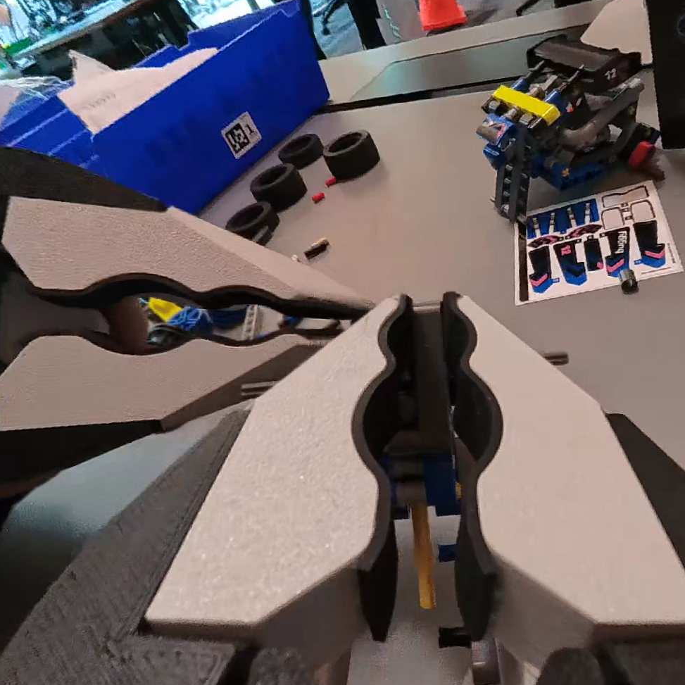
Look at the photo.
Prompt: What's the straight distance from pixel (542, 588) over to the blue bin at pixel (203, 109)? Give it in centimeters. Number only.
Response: 56.9

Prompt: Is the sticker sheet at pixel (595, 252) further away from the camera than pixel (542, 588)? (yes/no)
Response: yes

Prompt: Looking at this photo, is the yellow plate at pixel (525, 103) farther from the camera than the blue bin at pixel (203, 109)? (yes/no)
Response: no

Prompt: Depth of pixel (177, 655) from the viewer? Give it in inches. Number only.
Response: 2.5

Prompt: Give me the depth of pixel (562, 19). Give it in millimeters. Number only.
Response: 544

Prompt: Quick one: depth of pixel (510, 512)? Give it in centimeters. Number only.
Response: 7.3

